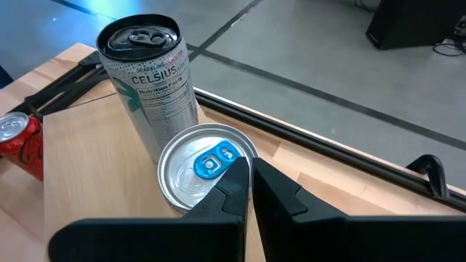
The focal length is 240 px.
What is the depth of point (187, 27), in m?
2.280
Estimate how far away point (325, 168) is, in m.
0.426
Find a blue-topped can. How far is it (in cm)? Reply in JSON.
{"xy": [201, 152], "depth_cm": 12.3}
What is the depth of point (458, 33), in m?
2.067
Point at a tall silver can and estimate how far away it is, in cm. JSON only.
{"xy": [141, 44], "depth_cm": 14.8}
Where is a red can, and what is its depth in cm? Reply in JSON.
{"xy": [22, 144], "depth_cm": 33.1}
